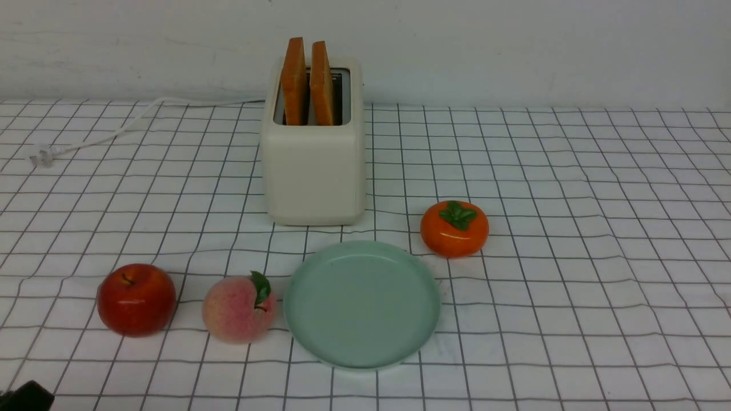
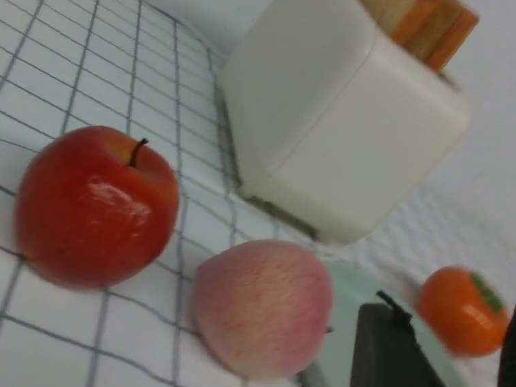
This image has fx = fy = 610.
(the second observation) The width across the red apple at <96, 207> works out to 7.4 cm.
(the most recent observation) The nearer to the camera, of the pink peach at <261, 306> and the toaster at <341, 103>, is the pink peach.
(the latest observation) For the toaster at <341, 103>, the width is 16.0 cm.
